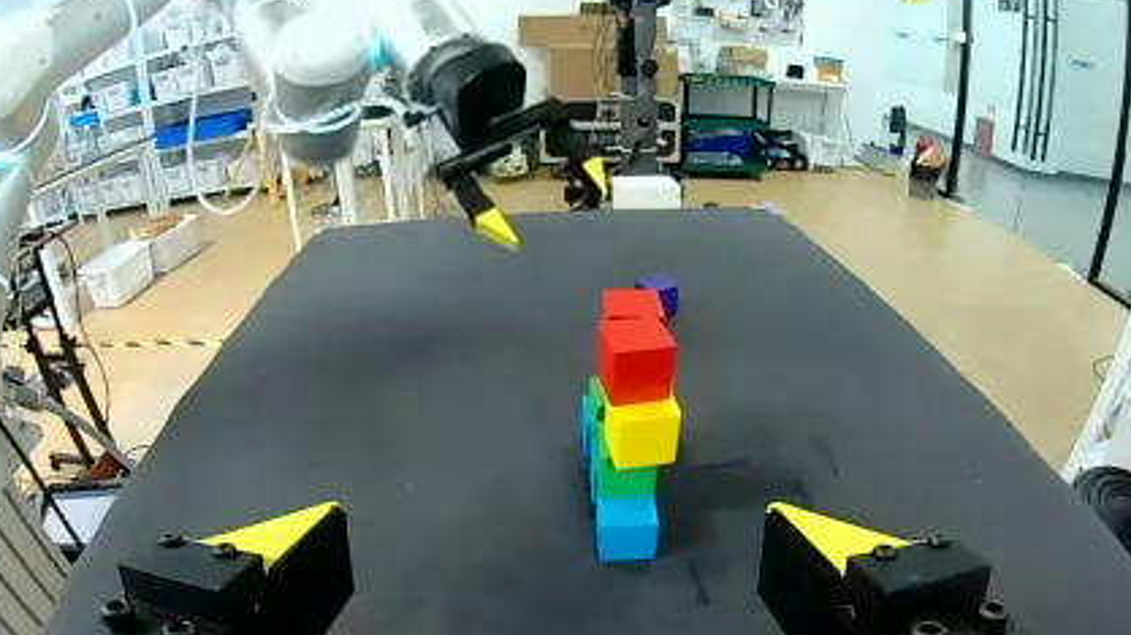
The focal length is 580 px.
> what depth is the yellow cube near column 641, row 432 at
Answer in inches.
10.3 inches
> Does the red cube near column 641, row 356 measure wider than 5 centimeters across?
no
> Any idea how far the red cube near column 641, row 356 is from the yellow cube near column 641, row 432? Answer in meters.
0.037 meters
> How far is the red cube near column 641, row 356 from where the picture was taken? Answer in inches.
10.1 inches
